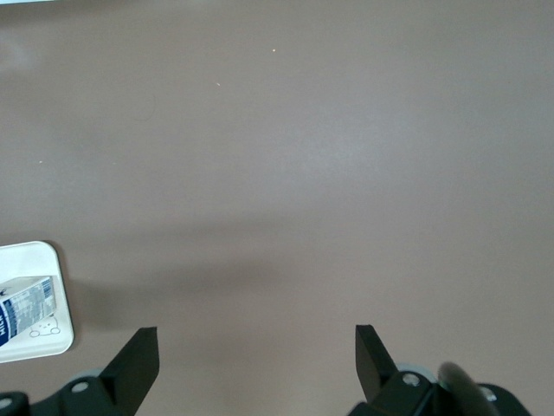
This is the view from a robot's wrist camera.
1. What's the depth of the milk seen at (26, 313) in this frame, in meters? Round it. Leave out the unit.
0.56
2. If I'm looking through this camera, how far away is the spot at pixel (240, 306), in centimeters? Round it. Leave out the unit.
63
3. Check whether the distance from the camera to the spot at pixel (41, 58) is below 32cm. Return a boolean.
false
